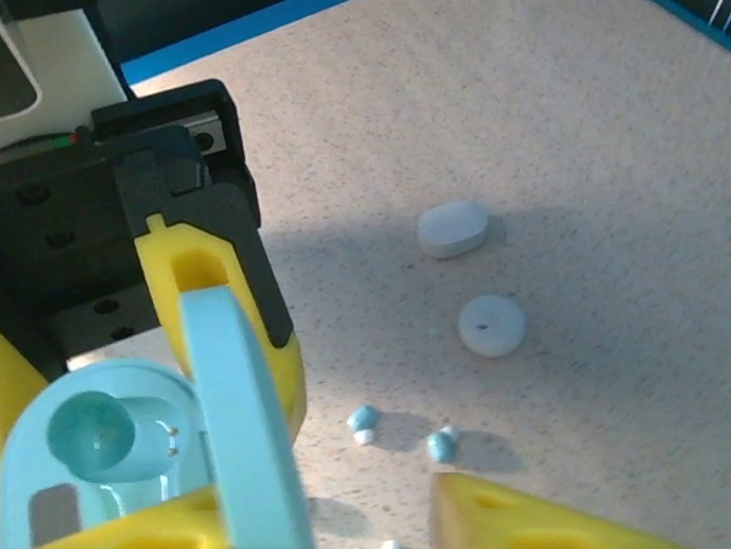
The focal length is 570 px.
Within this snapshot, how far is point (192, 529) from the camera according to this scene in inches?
2.72

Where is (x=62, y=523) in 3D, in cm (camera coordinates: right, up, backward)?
(-4.2, -3.4, -7.4)

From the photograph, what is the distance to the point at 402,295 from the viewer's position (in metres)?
0.465

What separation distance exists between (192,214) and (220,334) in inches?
2.17

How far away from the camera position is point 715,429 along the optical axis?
15.07 inches

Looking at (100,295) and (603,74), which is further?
(603,74)

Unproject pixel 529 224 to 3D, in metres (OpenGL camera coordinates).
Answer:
(0.141, 0.043, -0.493)

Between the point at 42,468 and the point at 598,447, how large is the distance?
14.88 inches

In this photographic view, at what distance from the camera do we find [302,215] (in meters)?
0.523

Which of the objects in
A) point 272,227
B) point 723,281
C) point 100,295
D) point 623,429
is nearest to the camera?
point 100,295

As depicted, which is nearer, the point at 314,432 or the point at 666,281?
the point at 314,432

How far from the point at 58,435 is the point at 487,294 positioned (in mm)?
404

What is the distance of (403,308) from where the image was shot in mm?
458

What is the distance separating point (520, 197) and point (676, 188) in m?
0.133

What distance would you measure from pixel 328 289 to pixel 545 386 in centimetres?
18.6

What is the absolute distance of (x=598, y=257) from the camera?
1.534 ft

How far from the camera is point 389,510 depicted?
0.372 metres

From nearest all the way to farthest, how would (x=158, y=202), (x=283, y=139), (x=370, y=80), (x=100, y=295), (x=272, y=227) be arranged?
(x=158, y=202), (x=100, y=295), (x=272, y=227), (x=283, y=139), (x=370, y=80)

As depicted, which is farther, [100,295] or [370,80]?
[370,80]

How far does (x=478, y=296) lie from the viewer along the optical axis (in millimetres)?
458

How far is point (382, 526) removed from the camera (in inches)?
14.44

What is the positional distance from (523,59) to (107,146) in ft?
1.880

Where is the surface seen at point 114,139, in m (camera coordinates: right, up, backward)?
(-0.060, 0.032, -0.133)
